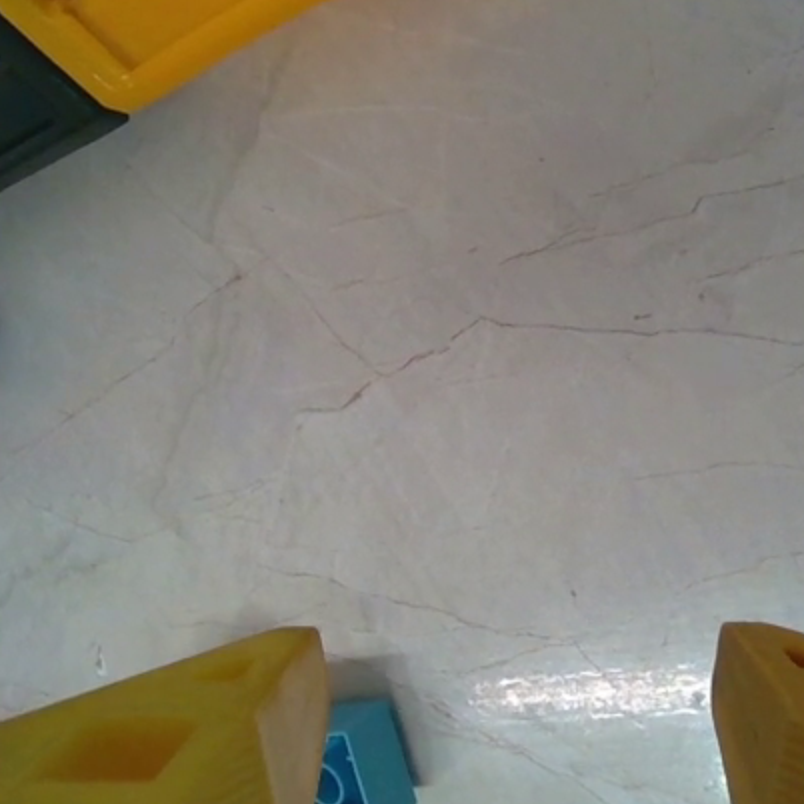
Compared with the jaws, the blue brick at pixel x=359, y=771 is off to the left.
From the hand camera's perspective, the blue brick at pixel x=359, y=771 is offset from the gripper centerline by 11.4 centimeters down.
The remaining forward travel before the fingers are even with the blue brick at pixel x=359, y=771 is 7.1 centimeters.
